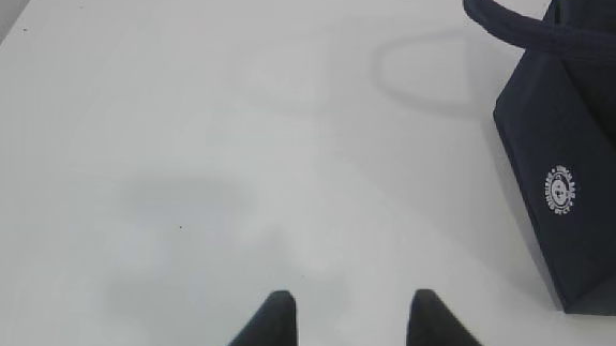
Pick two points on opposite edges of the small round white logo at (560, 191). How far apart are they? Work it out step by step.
Real span ~ 2.6 cm
Edges: (560, 165), (560, 214)
Span in pixels = 214 - 165 = 49 px
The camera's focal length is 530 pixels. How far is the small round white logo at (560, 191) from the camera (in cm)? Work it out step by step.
Distance = focal length * real span / span in pixels = 530 * 2.6 / 49 = 28.1 cm
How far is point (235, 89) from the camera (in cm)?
39.9
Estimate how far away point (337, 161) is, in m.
0.36
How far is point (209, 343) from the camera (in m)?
0.28
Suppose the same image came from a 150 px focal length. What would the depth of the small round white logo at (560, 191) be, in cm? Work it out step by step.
Distance = focal length * real span / span in pixels = 150 * 2.6 / 49 = 8.0 cm
